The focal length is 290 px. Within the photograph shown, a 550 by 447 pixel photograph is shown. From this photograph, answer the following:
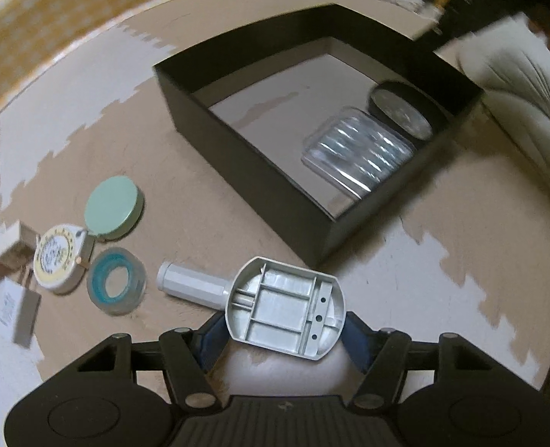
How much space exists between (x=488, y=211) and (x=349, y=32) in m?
0.219

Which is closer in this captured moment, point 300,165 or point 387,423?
point 387,423

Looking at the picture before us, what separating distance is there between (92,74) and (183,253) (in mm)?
328

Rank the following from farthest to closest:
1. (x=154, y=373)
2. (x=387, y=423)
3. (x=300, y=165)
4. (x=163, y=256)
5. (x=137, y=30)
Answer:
(x=137, y=30)
(x=300, y=165)
(x=163, y=256)
(x=154, y=373)
(x=387, y=423)

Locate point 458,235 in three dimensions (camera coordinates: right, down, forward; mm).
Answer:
(140, 6, 185)

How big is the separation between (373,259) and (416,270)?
1.27 inches

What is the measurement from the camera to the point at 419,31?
1.144 ft

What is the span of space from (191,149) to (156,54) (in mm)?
200

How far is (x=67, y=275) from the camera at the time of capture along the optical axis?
16.0 centimetres

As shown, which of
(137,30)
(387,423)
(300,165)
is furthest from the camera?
(137,30)

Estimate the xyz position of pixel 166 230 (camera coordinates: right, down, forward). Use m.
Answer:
(-0.076, 0.004, 0.190)

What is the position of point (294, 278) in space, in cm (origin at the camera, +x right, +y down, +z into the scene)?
(0.9, 2.7, 13.8)

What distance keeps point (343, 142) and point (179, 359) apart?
0.587ft

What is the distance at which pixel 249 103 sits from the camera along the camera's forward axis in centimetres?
23.9

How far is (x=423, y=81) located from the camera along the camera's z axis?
0.699ft

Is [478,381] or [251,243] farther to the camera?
[251,243]

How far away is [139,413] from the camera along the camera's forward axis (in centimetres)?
4.8

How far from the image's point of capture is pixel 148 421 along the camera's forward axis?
0.046m

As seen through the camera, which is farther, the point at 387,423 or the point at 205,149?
the point at 205,149

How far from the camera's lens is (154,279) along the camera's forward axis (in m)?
0.173

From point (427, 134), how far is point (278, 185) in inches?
5.69

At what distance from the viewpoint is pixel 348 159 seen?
0.642ft

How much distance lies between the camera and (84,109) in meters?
0.263
